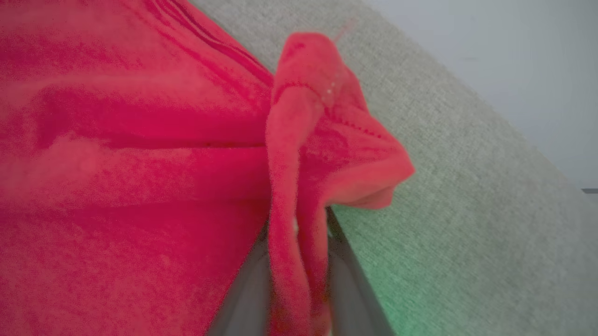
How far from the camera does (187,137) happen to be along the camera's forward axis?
0.094m

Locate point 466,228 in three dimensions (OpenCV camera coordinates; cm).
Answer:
(8.5, 3.1, 11.4)

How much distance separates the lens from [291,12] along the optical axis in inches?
4.56

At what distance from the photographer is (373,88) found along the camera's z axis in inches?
4.57

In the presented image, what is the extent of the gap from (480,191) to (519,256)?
0.134 feet

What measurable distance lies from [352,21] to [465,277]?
143mm

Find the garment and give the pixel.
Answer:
(117, 139)

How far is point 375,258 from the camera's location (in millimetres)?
104

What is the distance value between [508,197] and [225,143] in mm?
146

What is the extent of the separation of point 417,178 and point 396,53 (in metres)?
0.068

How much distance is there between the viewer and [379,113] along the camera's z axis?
0.114 meters

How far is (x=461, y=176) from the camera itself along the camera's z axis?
117mm

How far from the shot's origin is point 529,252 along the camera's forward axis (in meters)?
0.117

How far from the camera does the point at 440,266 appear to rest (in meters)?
0.109

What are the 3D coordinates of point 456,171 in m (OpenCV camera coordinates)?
(0.082, 0.002, 0.117)
